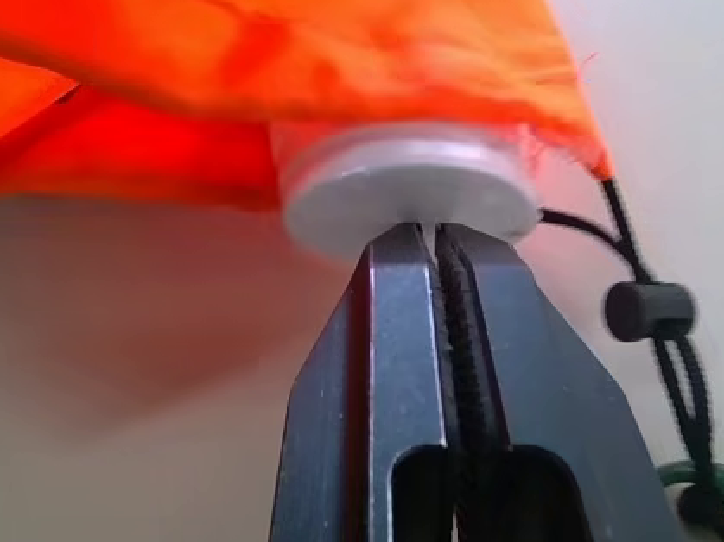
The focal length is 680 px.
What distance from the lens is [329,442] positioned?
0.203ft

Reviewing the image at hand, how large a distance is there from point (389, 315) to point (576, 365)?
19mm

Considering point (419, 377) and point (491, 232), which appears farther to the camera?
point (491, 232)

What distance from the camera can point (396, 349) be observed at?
0.067 metres

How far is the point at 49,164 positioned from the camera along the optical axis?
12.4 cm

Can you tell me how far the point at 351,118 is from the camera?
0.300 ft

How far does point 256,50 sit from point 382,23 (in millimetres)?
19

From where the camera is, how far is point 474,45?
99 millimetres

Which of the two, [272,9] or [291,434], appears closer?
[291,434]

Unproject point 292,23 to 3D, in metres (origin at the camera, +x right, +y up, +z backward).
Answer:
(-0.010, 0.035, -0.095)

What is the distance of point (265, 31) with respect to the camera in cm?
9.4

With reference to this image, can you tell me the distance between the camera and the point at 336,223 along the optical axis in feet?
0.323

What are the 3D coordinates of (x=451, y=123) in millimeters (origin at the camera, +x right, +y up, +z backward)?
(12, 20, -92)

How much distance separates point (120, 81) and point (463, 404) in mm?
60

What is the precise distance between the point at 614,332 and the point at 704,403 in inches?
0.67

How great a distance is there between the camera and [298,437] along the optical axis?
0.063m

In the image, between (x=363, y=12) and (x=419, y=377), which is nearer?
(x=419, y=377)

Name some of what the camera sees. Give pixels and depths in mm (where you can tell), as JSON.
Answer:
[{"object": "dark cord", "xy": [666, 371]}, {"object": "white tube", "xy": [408, 185], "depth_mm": 91}]
